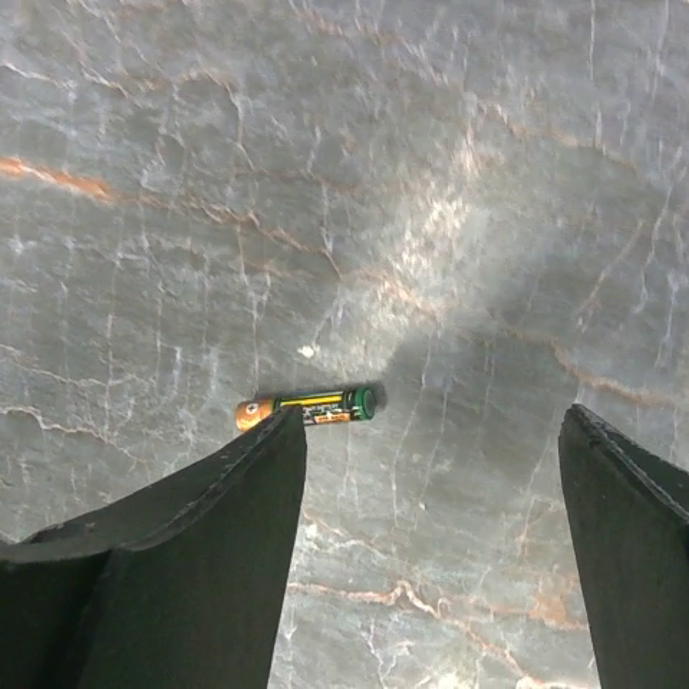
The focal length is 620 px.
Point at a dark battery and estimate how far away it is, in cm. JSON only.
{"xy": [350, 402], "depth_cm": 18.4}
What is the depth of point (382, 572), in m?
0.196
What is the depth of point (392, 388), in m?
0.183
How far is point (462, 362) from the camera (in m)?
0.176
